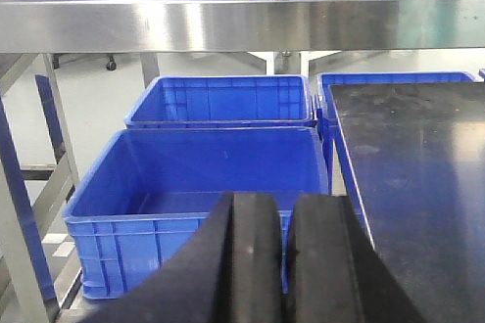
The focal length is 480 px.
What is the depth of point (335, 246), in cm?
9.4
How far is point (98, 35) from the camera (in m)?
0.567
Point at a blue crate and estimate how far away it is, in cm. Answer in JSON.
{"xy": [157, 181], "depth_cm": 115.4}
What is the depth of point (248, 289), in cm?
8.7
